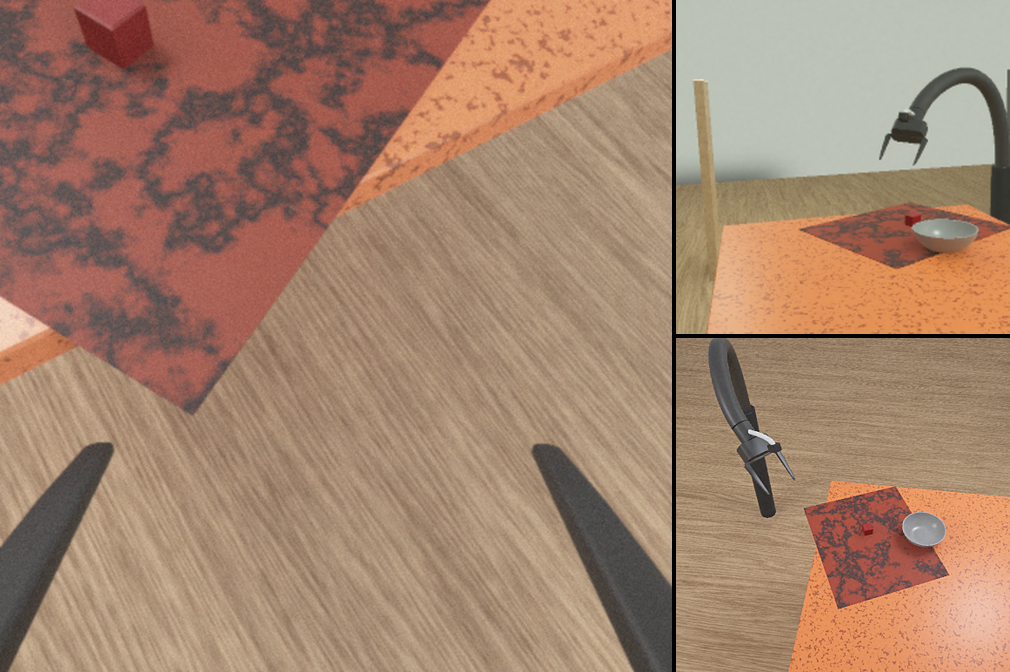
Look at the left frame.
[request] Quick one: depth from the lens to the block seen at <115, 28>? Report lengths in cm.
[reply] I'd estimate 28.3 cm.
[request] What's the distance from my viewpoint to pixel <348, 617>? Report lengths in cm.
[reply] Looks like 81.7 cm.
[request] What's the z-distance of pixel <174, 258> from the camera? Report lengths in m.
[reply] I'd say 0.263 m.
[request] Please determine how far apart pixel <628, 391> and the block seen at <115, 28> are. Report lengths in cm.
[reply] approx 109.2 cm
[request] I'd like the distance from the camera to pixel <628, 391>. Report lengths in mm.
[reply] The depth is 1048 mm.
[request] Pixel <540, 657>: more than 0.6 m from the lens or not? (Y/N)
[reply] Y
